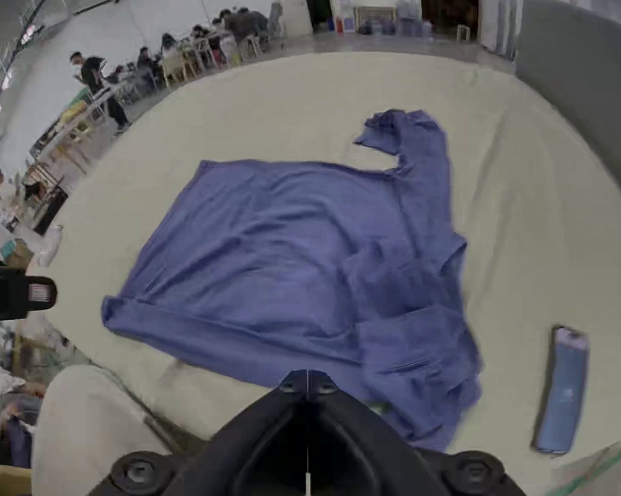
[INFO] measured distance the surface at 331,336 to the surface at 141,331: 26.2 centimeters
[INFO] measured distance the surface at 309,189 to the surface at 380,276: 18.2 centimeters
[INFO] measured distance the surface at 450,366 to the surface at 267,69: 122.3 centimeters
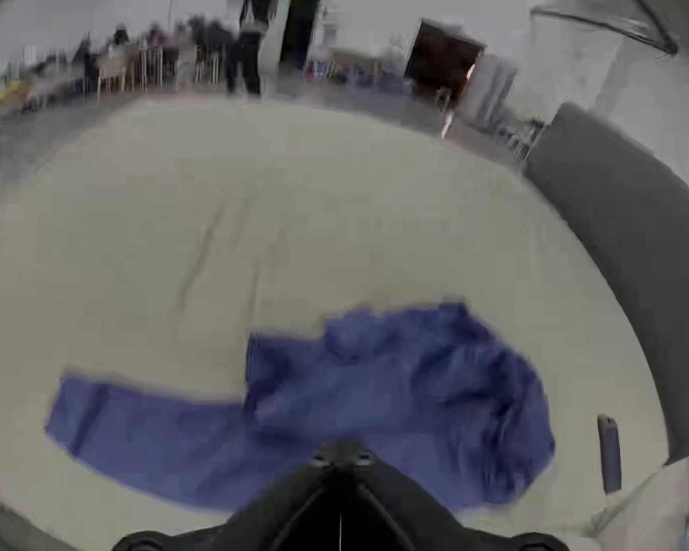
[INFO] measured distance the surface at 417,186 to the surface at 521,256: 26.3 centimeters
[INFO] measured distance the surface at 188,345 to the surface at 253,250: 15.0 centimeters
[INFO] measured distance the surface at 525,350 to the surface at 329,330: 29.8 centimeters
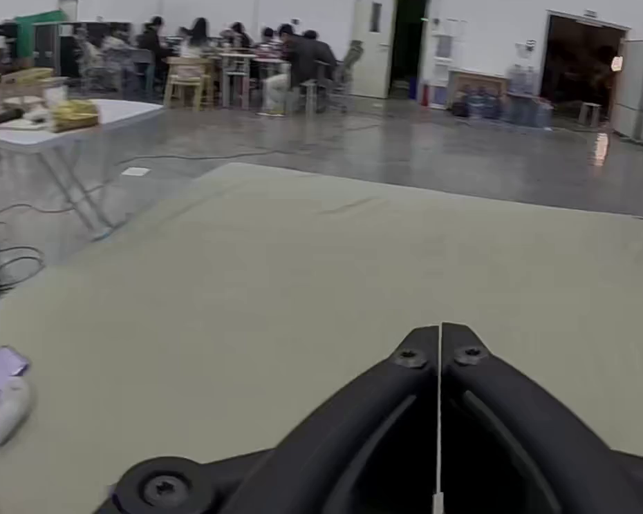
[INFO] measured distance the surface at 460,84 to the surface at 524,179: 331.8 centimeters
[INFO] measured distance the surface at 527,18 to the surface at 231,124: 527.7 centimeters
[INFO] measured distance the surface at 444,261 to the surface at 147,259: 73.4 centimeters
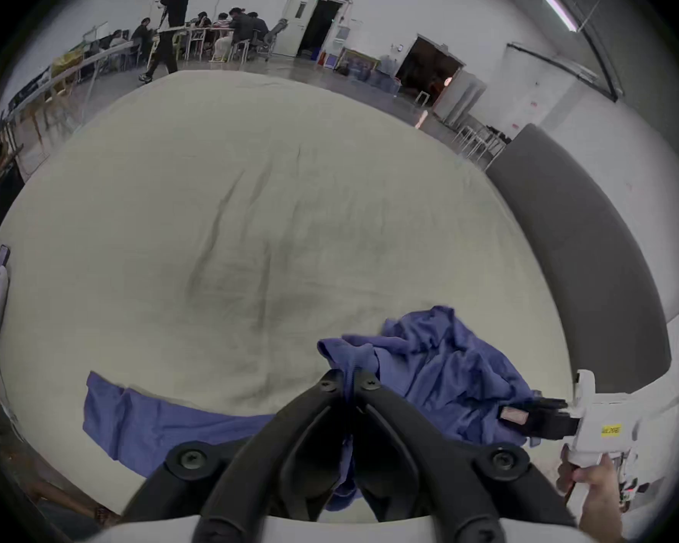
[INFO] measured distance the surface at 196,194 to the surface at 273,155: 19.5 centimeters
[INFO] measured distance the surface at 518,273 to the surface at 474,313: 40.5 centimeters
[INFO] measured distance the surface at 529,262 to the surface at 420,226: 68.4 centimeters
